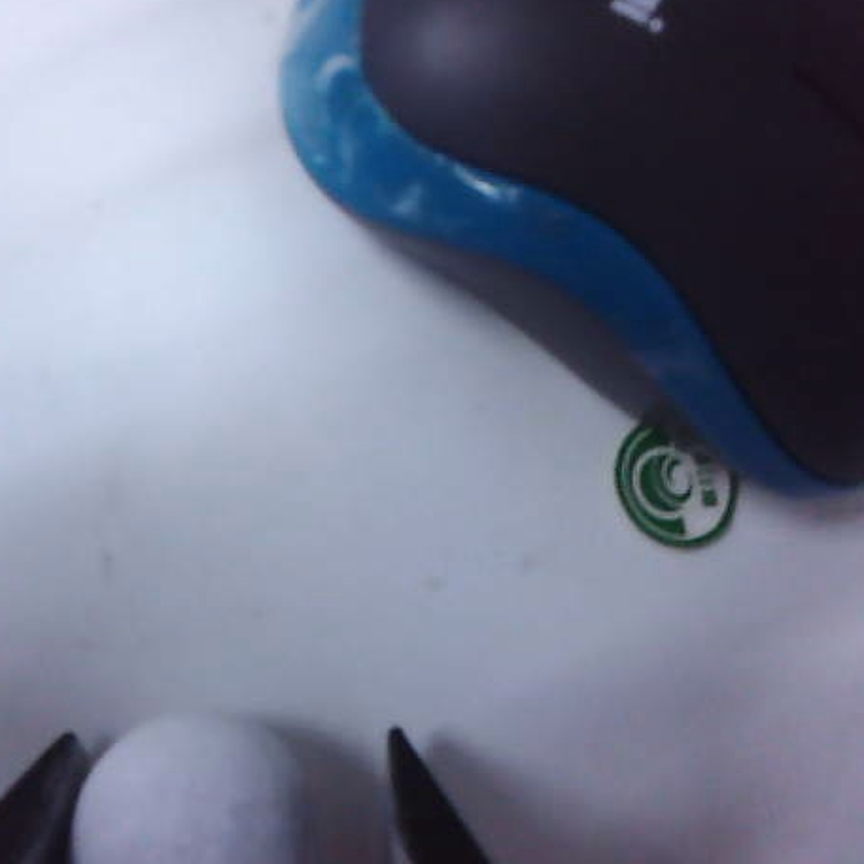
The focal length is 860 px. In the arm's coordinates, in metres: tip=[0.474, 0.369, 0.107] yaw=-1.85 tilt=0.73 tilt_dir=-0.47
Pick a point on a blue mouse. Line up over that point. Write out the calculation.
Blue mouse: at (675, 137)
Where the gripper would land: (242, 741)
Gap right in the picture ≈ 0.038 m
Gap up in the picture ≈ 0.061 m
Picture right, in the arm's axes = (cos(yaw), sin(yaw)) = (cos(-1.85), sin(-1.85)) = (-0.276, -0.961)
Picture up, in the arm's axes = (-sin(yaw), cos(yaw)) = (0.961, -0.276)
Move = gap right · picture right + gap up · picture up = 0.038 · (-0.276, -0.961) + 0.061 · (0.961, -0.276) = (0.048, -0.053) m
Target = tip + move = (0.474, 0.369) + (0.048, -0.053) = (0.522, 0.316) m
Length of the move = √(0.048² + (-0.053)²) = 0.072 m
Already lined up (within 0.02 m)? 0.072 ≥ 0.02, so no
